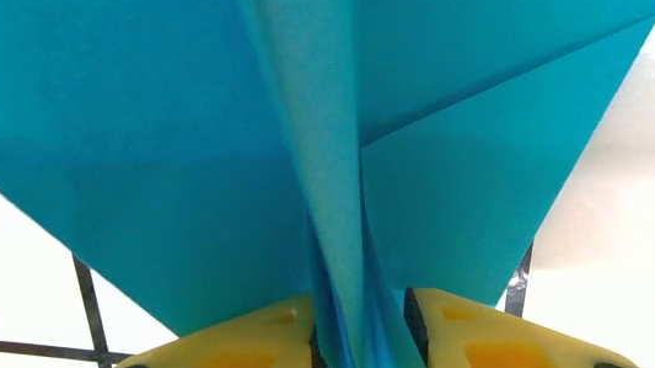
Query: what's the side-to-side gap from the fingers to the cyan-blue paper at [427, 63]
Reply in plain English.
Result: The off-center distance of the cyan-blue paper at [427, 63] from the gripper centerline is 0.4 in to the right.
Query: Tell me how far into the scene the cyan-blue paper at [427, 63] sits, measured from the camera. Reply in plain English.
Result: From where the picture was taken, the cyan-blue paper at [427, 63] is about 3.1 in away.
